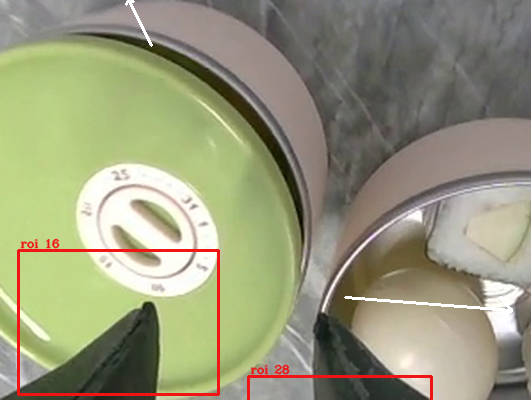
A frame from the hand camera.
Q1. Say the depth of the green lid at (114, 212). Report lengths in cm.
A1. 20.5

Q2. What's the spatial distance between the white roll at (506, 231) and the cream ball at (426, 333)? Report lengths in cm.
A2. 4.2

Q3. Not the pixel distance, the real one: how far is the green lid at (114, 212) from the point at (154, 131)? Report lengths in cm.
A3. 3.0

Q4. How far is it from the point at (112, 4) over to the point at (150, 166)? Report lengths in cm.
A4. 8.3

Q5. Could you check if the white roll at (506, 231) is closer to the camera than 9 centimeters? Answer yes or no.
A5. No

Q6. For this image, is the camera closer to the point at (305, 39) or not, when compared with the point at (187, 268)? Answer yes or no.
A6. No

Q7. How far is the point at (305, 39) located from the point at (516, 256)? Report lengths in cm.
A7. 10.1

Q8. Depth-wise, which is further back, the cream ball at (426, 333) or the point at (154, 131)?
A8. cream ball at (426, 333)

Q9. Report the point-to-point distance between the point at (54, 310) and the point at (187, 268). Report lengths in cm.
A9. 4.8

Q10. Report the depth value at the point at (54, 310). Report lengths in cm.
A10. 22.0

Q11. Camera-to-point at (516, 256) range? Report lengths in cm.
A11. 22.8

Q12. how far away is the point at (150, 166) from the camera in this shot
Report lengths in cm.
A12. 19.6

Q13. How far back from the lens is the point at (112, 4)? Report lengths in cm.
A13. 25.0

